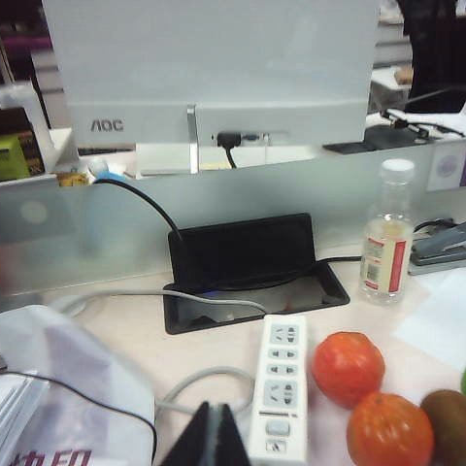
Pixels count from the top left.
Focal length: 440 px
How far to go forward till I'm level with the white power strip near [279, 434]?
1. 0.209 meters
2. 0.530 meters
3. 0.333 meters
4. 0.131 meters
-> 1
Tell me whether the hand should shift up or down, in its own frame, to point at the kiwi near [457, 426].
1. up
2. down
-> 2
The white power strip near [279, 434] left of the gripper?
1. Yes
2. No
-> 2
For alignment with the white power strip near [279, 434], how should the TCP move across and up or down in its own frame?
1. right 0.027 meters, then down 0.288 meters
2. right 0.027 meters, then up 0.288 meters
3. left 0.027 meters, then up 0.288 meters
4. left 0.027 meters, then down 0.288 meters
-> 1
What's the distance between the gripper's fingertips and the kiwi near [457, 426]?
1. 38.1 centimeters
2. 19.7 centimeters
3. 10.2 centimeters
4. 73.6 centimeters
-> 1
